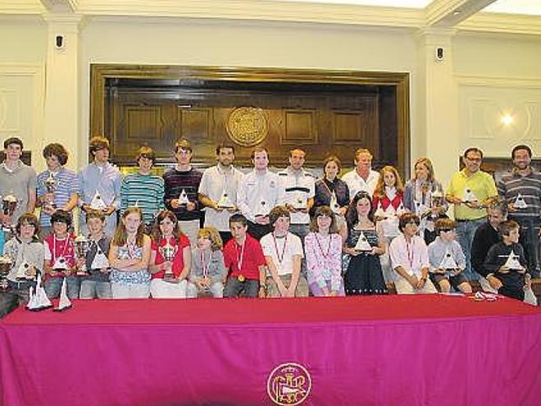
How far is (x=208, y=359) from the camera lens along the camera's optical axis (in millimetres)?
3579

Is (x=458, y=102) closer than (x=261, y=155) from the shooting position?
No

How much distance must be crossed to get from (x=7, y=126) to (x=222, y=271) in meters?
5.21

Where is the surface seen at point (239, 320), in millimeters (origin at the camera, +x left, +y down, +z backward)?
(185, 703, -3669)

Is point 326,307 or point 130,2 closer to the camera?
point 326,307

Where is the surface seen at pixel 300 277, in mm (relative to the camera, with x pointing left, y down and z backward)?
(-303, 759, -6254)

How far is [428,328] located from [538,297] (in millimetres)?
3671

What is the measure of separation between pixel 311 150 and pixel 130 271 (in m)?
5.62

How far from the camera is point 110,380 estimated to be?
11.7ft

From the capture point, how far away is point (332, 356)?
3.67 m

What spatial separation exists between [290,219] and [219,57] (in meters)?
3.74

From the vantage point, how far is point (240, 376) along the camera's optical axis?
3628 millimetres

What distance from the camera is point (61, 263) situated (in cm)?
505

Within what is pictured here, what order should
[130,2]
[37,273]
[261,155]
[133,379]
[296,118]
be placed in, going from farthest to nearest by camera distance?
[296,118] > [130,2] > [261,155] > [37,273] > [133,379]

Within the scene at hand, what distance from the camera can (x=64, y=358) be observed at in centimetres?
350

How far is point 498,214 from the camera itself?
6.63 m

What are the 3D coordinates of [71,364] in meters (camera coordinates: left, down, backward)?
(1.15, 0.94, -3.51)

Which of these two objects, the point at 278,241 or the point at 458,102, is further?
the point at 458,102

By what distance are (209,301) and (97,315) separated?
90 cm

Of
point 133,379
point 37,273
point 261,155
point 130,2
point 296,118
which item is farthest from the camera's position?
point 296,118

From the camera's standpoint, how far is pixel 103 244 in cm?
571

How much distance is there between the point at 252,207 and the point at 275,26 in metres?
3.89

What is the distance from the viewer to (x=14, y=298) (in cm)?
545
